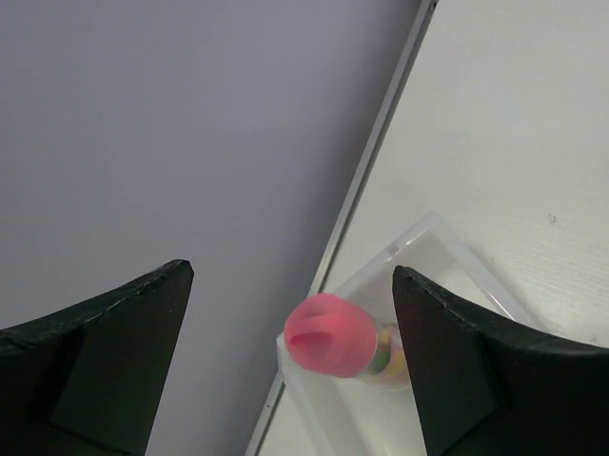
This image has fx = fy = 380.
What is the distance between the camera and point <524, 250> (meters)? 0.264 meters.
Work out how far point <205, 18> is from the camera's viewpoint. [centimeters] 25.4 centimeters.
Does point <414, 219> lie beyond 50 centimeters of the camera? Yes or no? No.
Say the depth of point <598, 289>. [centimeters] 23.4 centimeters.
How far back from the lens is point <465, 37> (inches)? 13.5 inches.
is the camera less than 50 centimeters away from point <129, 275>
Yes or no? Yes.
